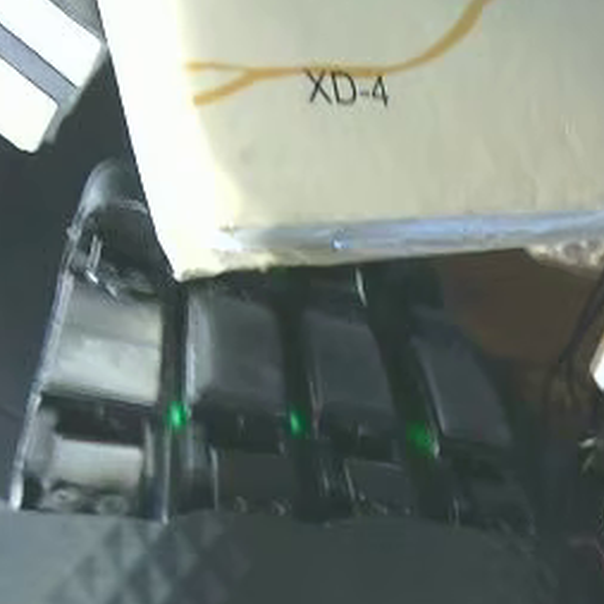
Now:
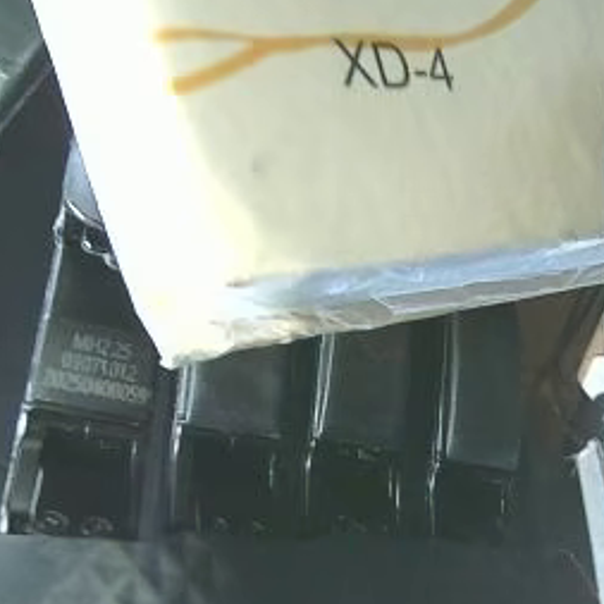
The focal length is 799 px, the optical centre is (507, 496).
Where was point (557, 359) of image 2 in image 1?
[567, 355]
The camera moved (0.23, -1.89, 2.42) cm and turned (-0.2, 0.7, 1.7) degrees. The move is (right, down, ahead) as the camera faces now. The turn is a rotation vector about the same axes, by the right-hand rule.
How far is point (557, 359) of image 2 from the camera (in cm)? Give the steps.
Same point in image 1: (567, 355)
Lens distortion: small
Corrected for the turn = (567, 355) rotated by (0.2, -0.7, -1.7) degrees = (553, 351)
Parallax in y = 351 - 359 = -8 px, too small to triangulate
Estimated depth ≈ 87.2 cm
